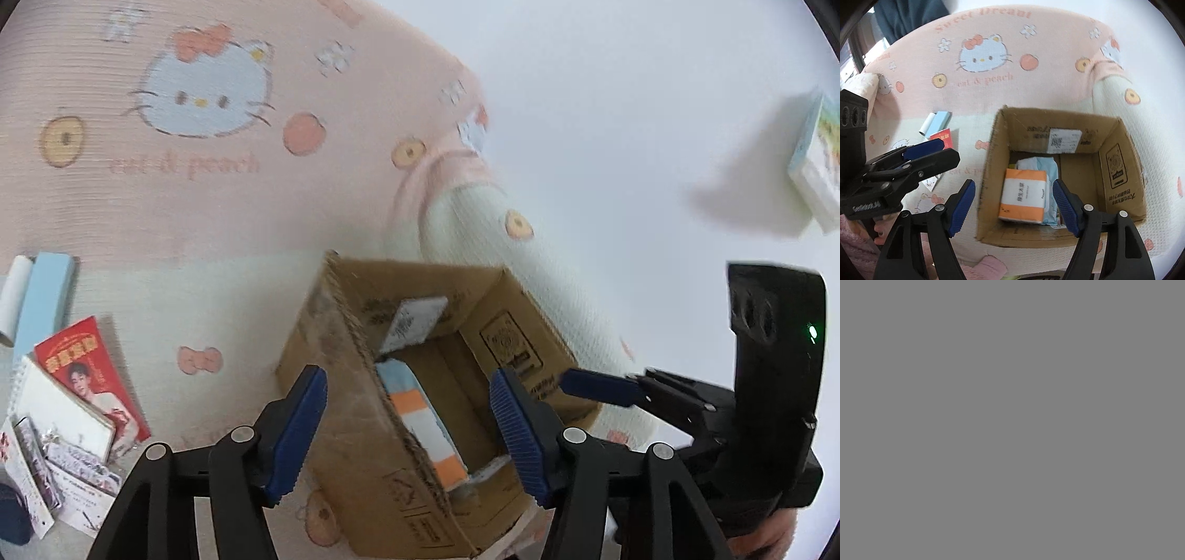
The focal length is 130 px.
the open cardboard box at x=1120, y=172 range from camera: 230 mm
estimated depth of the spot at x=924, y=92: 458 mm
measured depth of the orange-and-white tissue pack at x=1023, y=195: 252 mm
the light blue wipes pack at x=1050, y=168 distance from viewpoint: 321 mm
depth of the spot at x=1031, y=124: 293 mm
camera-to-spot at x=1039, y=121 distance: 284 mm
